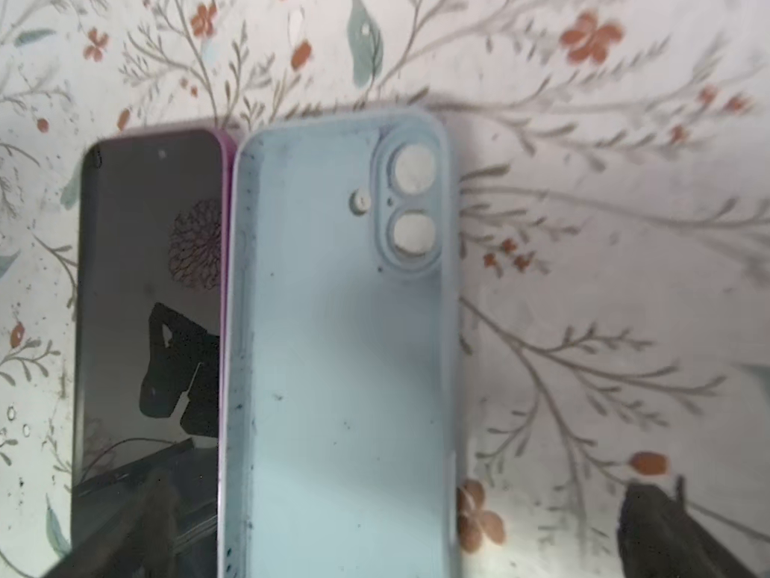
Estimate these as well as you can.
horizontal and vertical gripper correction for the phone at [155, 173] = Left 9 cm; up 3 cm.
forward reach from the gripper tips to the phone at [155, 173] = 10 cm.
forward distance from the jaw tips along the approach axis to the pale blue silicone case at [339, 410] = 5 cm.
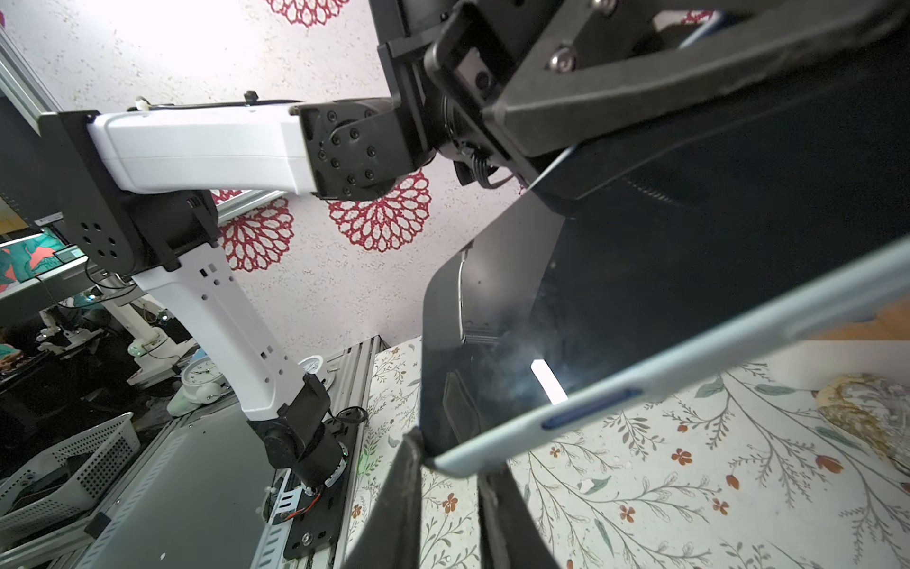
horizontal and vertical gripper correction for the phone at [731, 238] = Right 5 cm; up 7 cm.
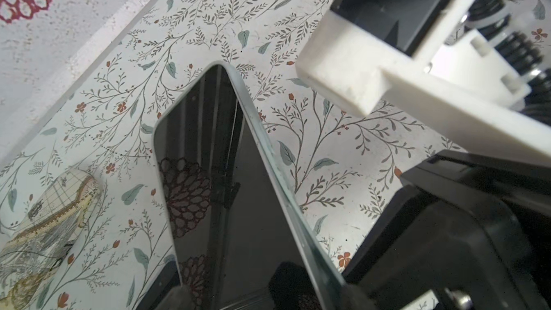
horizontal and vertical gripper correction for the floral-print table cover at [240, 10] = Left 4 cm; up 7 cm.
